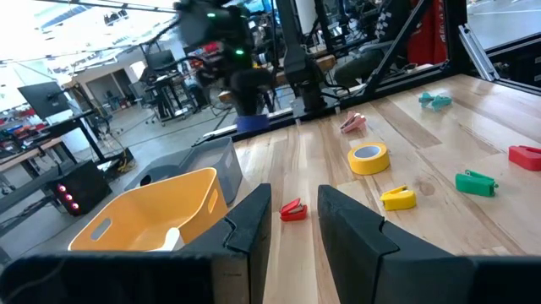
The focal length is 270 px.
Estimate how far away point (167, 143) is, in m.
4.056
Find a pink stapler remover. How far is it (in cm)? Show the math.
Position in the image: (356, 121)
Edge pixels: (342, 123), (364, 117)
Apparent size = sqrt((364 - 342)^2 + (123 - 117)^2) = 23 px
Actual size: about 4.8 cm
Distance = focal length * actual size / apparent size = 270 * 4.8 / 23 = 56.3 cm
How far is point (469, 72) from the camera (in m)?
0.662
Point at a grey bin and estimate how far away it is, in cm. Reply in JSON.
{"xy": [221, 160], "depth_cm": 49.3}
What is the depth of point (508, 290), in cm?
3.5
